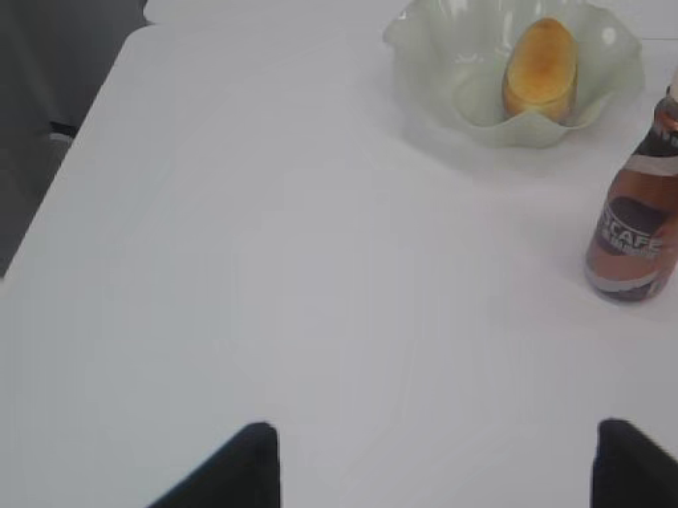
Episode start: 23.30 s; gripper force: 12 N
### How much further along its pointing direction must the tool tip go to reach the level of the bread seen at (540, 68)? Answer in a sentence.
Counting only the direction the gripper points, the bread seen at (540, 68) is ahead of the jaw tips by 42.8 centimeters.

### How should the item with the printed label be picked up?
Grip its sides firmly, keeping it upright.

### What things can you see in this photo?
There is a wavy-edged bowl holding a bread-like item, a brown bottle, a white table, and the dark gripper fingers.

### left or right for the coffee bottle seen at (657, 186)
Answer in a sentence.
To bring the tool in line with the coffee bottle seen at (657, 186), nudge it right.

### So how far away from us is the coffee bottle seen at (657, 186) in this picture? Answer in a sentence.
The coffee bottle seen at (657, 186) has a depth from the camera of 36.6 centimeters.

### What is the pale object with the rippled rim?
It is a bowl with a wavy edge.

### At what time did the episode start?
The episode started at 23.30 s.

